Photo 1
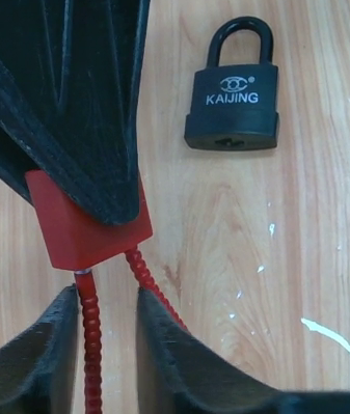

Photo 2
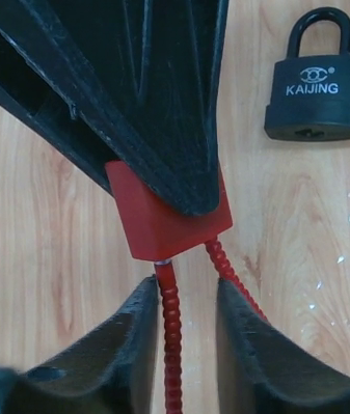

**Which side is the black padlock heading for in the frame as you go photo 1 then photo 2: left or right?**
right

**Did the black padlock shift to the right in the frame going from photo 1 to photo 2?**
yes

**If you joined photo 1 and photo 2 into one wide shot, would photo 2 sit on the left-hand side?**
yes

